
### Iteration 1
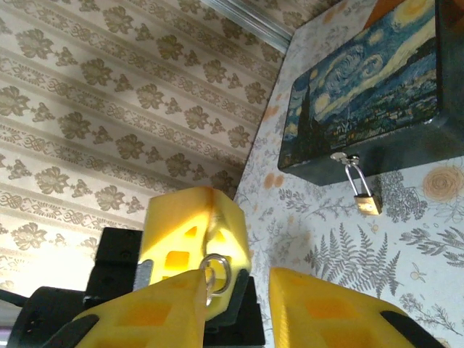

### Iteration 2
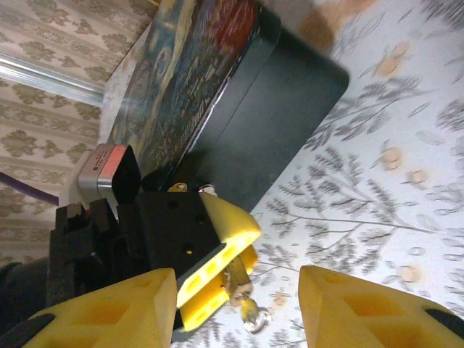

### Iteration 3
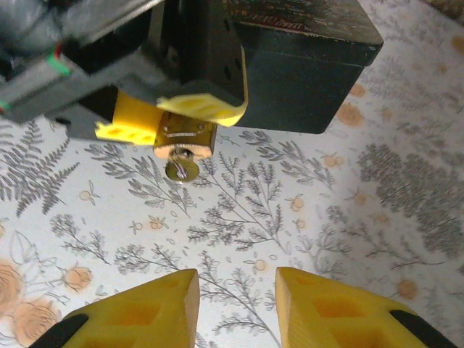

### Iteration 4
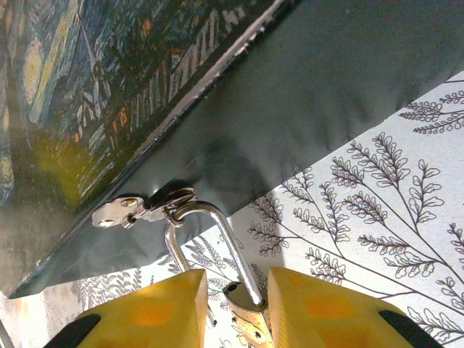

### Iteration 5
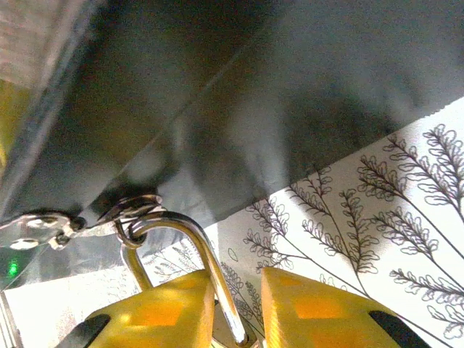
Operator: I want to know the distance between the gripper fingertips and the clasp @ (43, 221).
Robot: About 5.9 centimetres
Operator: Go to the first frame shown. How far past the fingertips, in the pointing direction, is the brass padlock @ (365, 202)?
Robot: About 24.1 centimetres
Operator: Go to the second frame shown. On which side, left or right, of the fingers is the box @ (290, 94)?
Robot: Right
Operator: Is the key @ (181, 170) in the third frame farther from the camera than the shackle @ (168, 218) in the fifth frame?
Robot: Yes
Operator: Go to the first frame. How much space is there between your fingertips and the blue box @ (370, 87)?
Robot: About 31.7 centimetres
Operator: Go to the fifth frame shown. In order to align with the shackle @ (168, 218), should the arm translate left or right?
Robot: Left
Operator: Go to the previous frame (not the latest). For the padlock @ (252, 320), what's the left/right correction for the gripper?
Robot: Right by 0.7 centimetres
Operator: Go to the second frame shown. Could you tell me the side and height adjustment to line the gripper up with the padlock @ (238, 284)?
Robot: Right by 0.1 centimetres, down by 4.4 centimetres
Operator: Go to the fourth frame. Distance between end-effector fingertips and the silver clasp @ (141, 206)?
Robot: About 4.0 centimetres
